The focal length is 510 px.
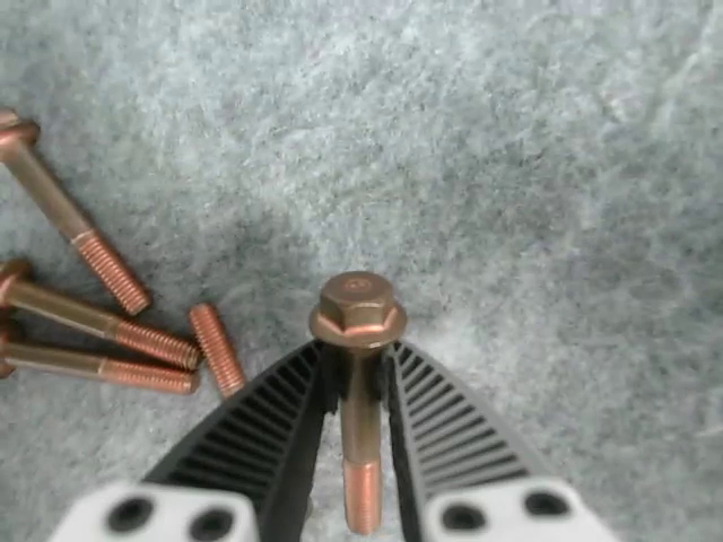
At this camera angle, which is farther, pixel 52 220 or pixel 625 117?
pixel 52 220

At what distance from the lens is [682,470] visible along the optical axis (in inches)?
5.88

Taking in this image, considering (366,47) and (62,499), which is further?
(62,499)

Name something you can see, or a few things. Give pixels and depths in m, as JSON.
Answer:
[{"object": "copper bolt", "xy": [357, 316], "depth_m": 0.104}]

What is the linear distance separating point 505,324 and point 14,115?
6.41 inches

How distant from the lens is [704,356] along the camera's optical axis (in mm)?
145

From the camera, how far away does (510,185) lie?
0.146 m

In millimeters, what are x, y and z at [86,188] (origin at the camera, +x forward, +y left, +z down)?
(163, 88, -26)

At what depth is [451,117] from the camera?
14.5 centimetres

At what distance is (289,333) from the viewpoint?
6.32 inches

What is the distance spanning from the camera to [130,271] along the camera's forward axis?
0.536 feet

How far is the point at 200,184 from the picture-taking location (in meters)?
0.158

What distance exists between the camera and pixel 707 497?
14.9cm

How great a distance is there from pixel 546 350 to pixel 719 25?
9.9 cm

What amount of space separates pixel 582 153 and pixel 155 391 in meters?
0.152

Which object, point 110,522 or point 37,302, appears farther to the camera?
point 37,302

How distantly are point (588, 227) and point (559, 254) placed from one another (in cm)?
1.1

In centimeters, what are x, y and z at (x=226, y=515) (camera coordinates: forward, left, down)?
(7.0, 1.9, 3.4)
